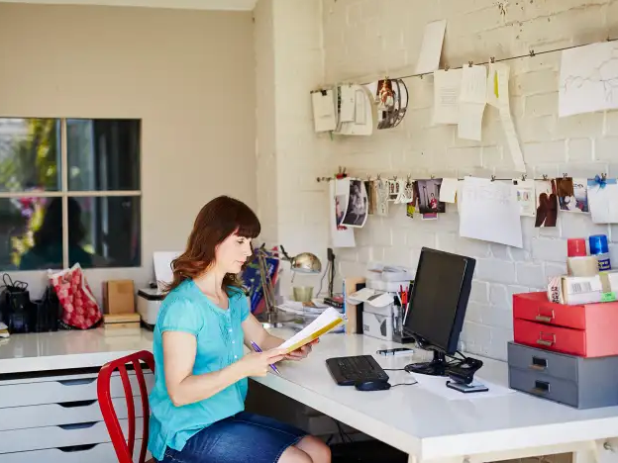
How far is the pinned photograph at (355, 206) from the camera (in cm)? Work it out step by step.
Endpoints: (362, 180), (353, 227)
Real size ≈ 21.4 cm
Apparent size = √((362 − 353)² + (227 − 180)²) = 48 px
Focal length ≈ 880 px
Distance = focal length × real size / apparent size = 880 × 21.4 / 48 = 392.3 cm
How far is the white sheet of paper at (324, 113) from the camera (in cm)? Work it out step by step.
Endpoints: (322, 89), (326, 131)
Real size ≈ 20.2 cm
Apparent size = √((326 − 322)² + (131 − 89)²) = 42 px
Distance = focal length × real size / apparent size = 880 × 20.2 / 42 = 423.2 cm
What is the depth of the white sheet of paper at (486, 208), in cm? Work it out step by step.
Endpoints: (488, 179), (488, 241)
Real size ≈ 22.4 cm
Apparent size = 241 − 179 = 62 px
Distance = focal length × real size / apparent size = 880 × 22.4 / 62 = 317.9 cm
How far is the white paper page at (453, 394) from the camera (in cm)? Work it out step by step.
Endpoints: (417, 384), (515, 392)
Real size ≈ 29.5 cm
Apparent size = √((515 − 417)² + (392 − 384)²) = 98 px
Distance = focal length × real size / apparent size = 880 × 29.5 / 98 = 264.9 cm
